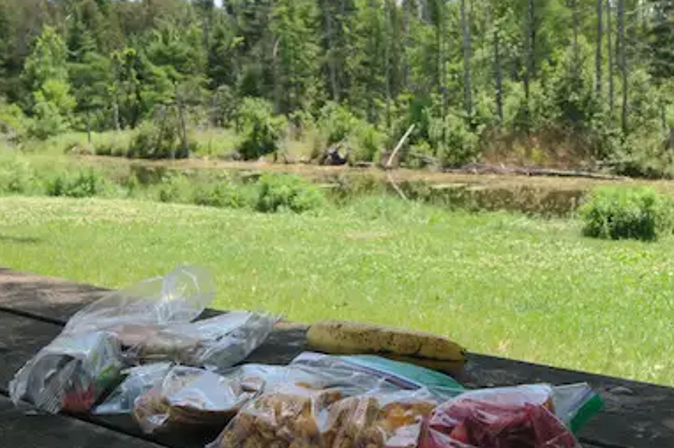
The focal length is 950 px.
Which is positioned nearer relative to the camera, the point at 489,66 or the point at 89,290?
the point at 89,290

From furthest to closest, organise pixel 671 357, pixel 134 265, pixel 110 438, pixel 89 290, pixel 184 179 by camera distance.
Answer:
1. pixel 184 179
2. pixel 134 265
3. pixel 671 357
4. pixel 89 290
5. pixel 110 438

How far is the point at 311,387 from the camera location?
1447 millimetres

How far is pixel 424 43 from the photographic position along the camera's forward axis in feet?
180

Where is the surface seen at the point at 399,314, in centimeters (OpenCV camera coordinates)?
(43, 61, 648)

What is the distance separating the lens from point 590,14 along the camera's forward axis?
2359 inches

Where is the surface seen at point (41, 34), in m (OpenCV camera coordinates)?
(-21.13, -13.64, 68.84)

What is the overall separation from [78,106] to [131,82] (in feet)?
16.2

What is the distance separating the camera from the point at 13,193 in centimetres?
2055

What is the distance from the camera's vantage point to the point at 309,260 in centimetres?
949

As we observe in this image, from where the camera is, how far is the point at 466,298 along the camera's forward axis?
7.41 meters

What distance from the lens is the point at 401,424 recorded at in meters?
1.33

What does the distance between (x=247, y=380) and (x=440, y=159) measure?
36719mm

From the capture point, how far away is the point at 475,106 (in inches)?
1739

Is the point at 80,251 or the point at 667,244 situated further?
the point at 667,244

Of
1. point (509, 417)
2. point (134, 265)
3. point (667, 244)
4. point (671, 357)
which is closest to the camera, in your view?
point (509, 417)

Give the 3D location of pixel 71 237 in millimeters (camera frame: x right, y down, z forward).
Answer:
(-2942, 139, 10765)

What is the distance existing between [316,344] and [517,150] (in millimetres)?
36366

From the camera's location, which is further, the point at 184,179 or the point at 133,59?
the point at 133,59

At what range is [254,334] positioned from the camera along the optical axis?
206 cm

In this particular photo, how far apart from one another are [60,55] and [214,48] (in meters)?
10.2

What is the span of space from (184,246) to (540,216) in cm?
990

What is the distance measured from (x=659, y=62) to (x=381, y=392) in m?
50.7
